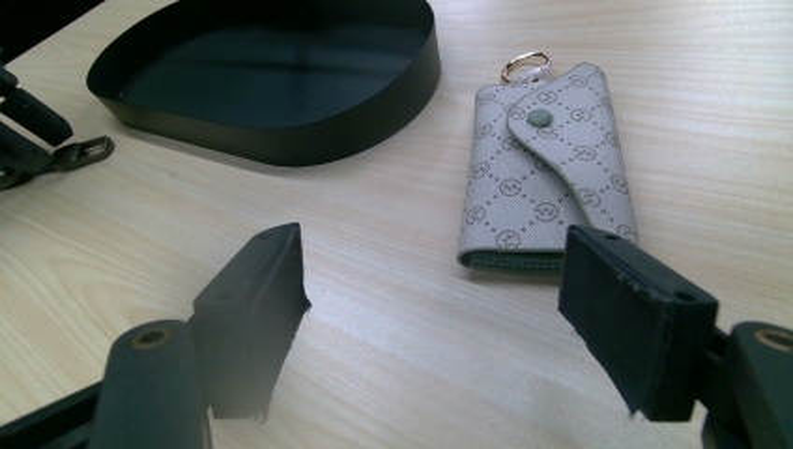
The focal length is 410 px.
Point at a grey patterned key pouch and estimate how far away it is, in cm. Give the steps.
Position in the image: (548, 180)
Edges: (469, 188), (621, 157)
Span in the image = √((621 − 469)² + (188 − 157)²) = 155 px
True span ≈ 6.1 cm
Depth = focal length × true span ÷ span in the image = 410 × 6.1 ÷ 155 = 16.1 cm
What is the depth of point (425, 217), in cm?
19.4
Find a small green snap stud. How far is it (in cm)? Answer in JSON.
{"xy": [541, 116], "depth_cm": 17.6}
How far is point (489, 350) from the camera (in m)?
0.151
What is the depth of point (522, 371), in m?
0.144
